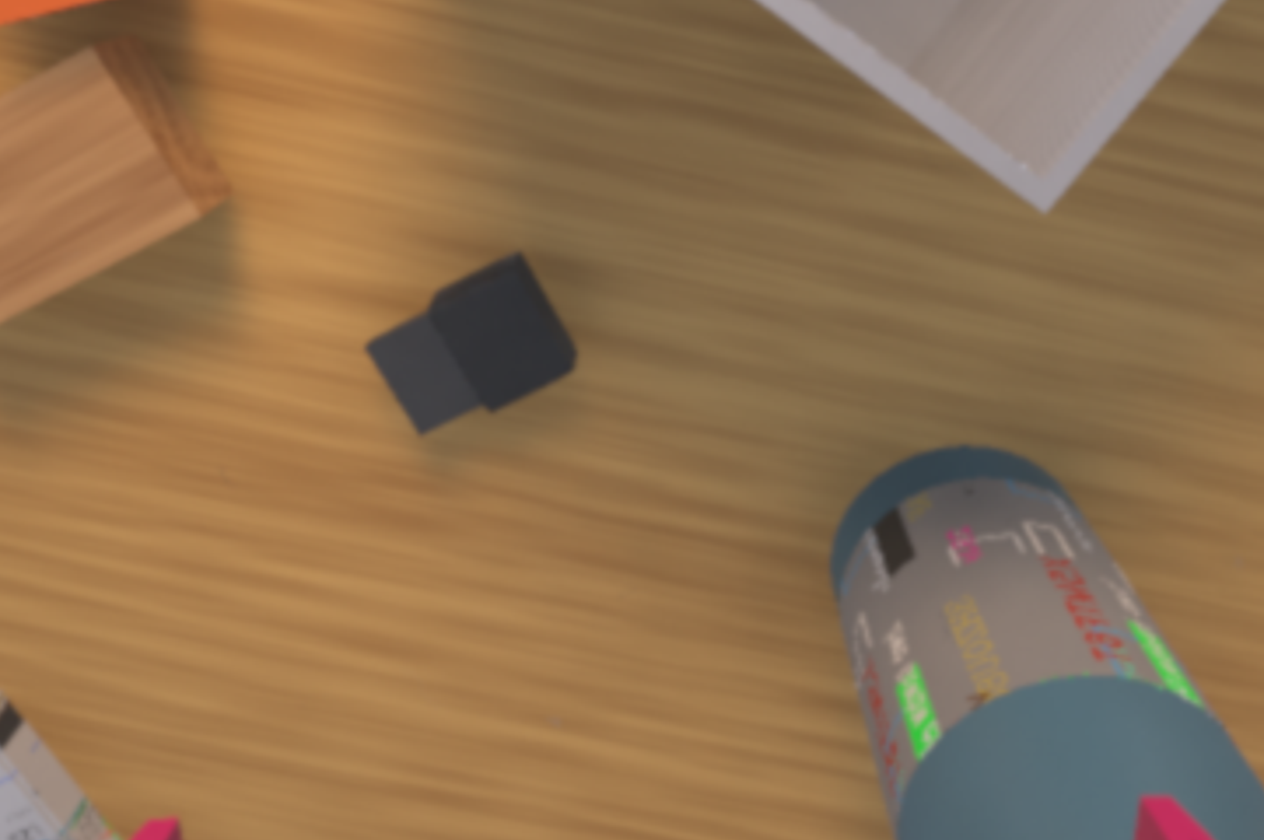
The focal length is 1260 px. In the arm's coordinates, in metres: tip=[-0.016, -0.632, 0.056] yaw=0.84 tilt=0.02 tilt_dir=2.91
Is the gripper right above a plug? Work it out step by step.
Plug: pixel (474, 348)
Where the gripper would land: (658, 328)
Offset right in the picture: about -0.034 m
Offset up in the picture: about 0.002 m
Picture right, in the arm's axes = (cos(yaw), sin(yaw)) = (cos(0.84), sin(0.84)) = (0.667, 0.745)
Picture up, in the arm's axes = (-sin(yaw), cos(yaw)) = (-0.745, 0.667)
Move = offset right * picture right + offset up * picture up = -0.034 * (0.667, 0.745) + 0.002 * (-0.745, 0.667) = (-0.024, -0.024) m
New position = tip + move = (-0.016, -0.632) + (-0.024, -0.024) = (-0.040, -0.656) m
Distance to move = sqrt((-0.024)^2 + (-0.024)^2) = 0.034 m
Lined up (within 0.02 m)? 0.034 >= 0.02, so no
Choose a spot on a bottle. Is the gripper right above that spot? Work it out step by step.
Bottle: pixel (1045, 785)
Where the gripper would land: (658, 328)
Offset right in the picture: about 0.050 m
Offset up in the picture: about -0.030 m
Picture right, in the arm's axes = (cos(yaw), sin(yaw)) = (cos(0.84), sin(0.84)) = (0.667, 0.745)
Picture up, in the arm's axes = (-sin(yaw), cos(yaw)) = (-0.745, 0.667)
Move = offset right * picture right + offset up * picture up = 0.050 * (0.667, 0.745) + (-0.030) * (-0.745, 0.667) = (0.056, 0.017) m
New position = tip + move = (-0.016, -0.632) + (0.056, 0.017) = (0.040, -0.615) m
Distance to move = sqrt(0.056^2 + 0.017^2) = 0.059 m
Lined up (within 0.02 m)? 0.059 >= 0.02, so no
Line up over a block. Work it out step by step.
Block: pixel (36, 190)
Where the gripper would land: (658, 328)
Offset right in the picture: about -0.106 m
Offset up in the picture: about 0.035 m
Picture right, in the arm's axes = (cos(yaw), sin(yaw)) = (cos(0.84), sin(0.84)) = (0.667, 0.745)
Picture up, in the arm's axes = (-sin(yaw), cos(yaw)) = (-0.745, 0.667)
Move = offset right * picture right + offset up * picture up = -0.106 * (0.667, 0.745) + 0.035 * (-0.745, 0.667) = (-0.097, -0.056) m
New position = tip + move = (-0.016, -0.632) + (-0.097, -0.056) = (-0.113, -0.688) m
Distance to move = sqrt((-0.097)^2 + (-0.056)^2) = 0.112 m
Lined up before moving (within 0.02 m)? 0.112 >= 0.02, so no
